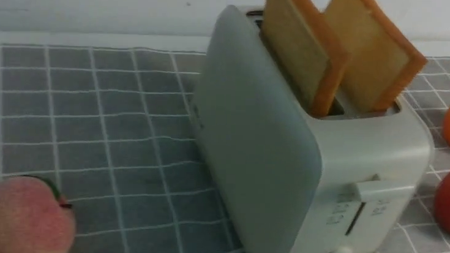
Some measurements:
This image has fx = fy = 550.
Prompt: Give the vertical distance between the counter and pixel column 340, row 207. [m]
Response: 0.113

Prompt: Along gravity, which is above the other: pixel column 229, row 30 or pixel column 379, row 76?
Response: pixel column 379, row 76

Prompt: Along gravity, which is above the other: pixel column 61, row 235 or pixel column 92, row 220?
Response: pixel column 61, row 235

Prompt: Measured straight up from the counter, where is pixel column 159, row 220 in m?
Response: 0.000

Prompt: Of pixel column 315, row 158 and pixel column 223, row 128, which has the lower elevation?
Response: pixel column 223, row 128

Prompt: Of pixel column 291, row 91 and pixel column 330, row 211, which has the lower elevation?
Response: pixel column 330, row 211

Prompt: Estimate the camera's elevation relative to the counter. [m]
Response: 0.409

